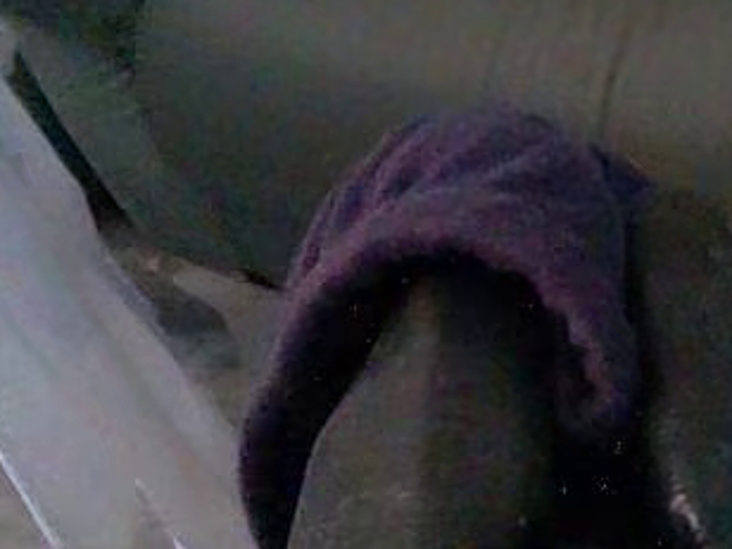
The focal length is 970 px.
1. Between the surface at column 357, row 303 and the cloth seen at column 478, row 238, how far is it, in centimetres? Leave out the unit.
1.2
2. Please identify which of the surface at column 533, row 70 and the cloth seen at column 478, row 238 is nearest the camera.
cloth seen at column 478, row 238
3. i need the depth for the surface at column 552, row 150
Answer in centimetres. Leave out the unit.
7.9
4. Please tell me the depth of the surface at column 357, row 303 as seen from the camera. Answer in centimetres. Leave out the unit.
7.4
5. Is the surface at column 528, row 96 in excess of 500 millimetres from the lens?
yes
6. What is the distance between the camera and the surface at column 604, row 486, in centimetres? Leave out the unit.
6.6
